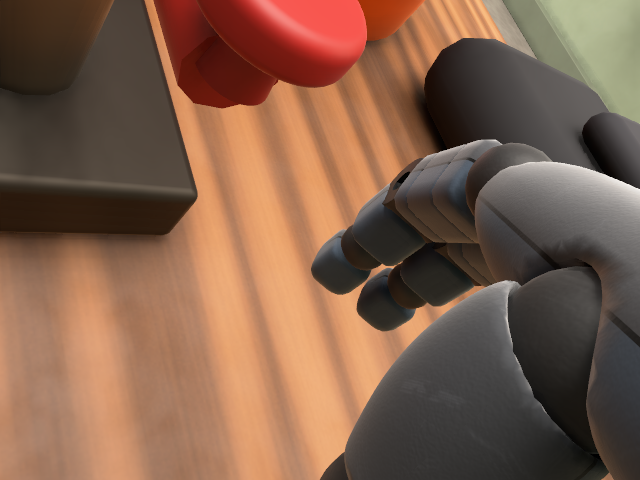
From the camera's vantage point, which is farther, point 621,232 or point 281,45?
point 281,45

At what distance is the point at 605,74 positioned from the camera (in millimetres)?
3217

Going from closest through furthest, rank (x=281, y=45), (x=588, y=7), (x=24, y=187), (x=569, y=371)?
1. (x=569, y=371)
2. (x=281, y=45)
3. (x=24, y=187)
4. (x=588, y=7)

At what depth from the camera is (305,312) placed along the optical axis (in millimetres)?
338

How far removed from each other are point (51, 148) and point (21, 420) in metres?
0.109

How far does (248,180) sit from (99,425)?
0.573 ft

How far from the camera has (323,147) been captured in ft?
1.409

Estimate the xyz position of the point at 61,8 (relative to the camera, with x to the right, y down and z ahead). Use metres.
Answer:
(-0.096, -0.086, 0.218)

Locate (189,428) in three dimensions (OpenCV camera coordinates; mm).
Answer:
(-58, 84, 261)

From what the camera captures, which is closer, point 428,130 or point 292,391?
point 292,391

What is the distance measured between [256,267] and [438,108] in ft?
0.881

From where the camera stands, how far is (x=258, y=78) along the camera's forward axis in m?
0.118

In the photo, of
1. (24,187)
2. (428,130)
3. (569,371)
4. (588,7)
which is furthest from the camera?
(588,7)

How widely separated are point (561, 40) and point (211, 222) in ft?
11.386

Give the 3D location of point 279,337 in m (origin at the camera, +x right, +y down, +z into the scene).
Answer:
(-0.022, 0.053, 0.317)

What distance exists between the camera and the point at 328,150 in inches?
16.99

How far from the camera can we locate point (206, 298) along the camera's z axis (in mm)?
302

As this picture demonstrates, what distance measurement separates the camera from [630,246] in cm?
6.8

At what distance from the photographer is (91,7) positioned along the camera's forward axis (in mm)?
225

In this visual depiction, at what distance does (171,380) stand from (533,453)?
0.735 feet

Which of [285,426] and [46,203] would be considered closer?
[46,203]

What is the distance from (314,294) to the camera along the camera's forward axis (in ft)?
1.145

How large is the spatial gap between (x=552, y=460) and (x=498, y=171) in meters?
0.059
